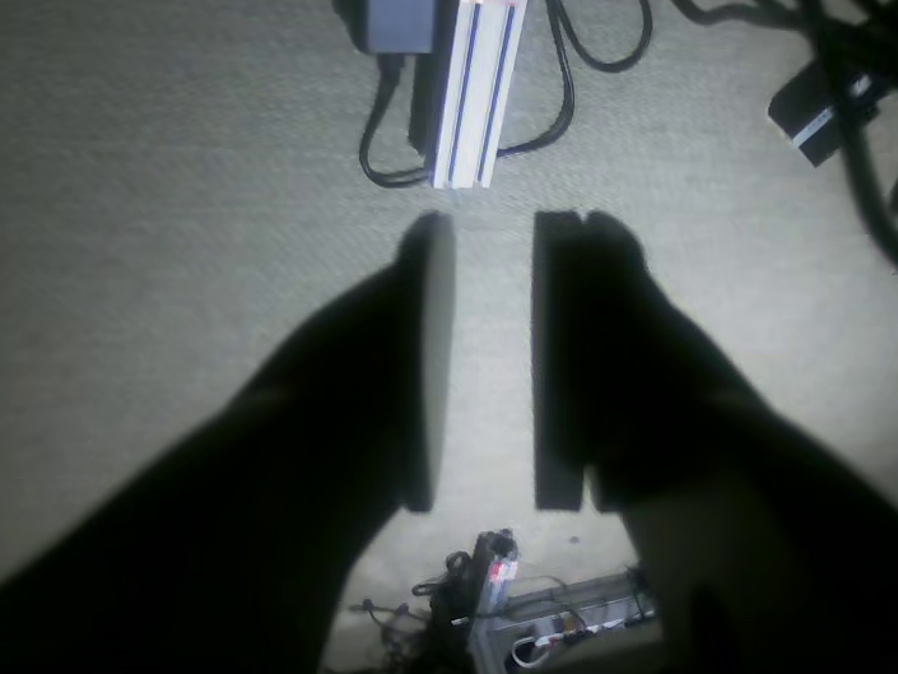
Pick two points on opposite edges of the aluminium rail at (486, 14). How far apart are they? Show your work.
Actual span ~ 5.2 cm
Edge pixels: (457, 9), (522, 22)
Apparent span = sqrt((522 - 457)**2 + (22 - 9)**2) = 66 px
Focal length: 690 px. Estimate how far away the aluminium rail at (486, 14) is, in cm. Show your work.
Depth = focal length * actual span / apparent span = 690 * 5.2 / 66 = 54.4 cm
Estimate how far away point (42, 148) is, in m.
0.598
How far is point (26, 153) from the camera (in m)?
0.598
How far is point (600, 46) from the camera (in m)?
0.667
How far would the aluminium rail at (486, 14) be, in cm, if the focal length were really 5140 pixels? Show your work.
Depth = focal length * actual span / apparent span = 5140 * 5.2 / 66 = 405.0 cm
